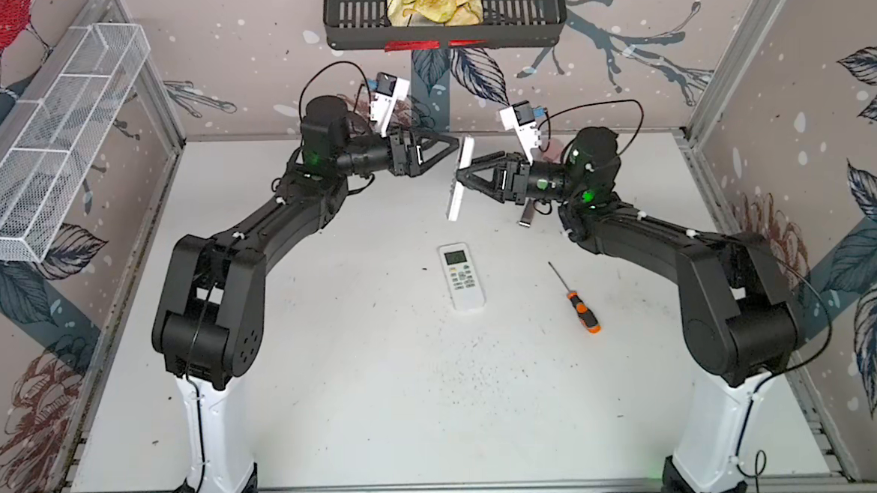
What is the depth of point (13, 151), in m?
0.725
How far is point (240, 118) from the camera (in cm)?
124.1
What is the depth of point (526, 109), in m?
0.789
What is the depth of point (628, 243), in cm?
67.7
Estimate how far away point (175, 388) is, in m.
0.564
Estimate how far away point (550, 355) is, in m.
0.908
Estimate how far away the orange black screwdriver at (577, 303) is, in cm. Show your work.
Actual span ~ 12.6 cm
Opposite edges: (558, 272), (596, 334)
Span in the image = sqrt((596 - 558)**2 + (334 - 272)**2) = 73 px
Focal length ~ 550 px
Distance = focal length * actual span / span in the image = 550 * 12.6 / 73 = 94.9 cm
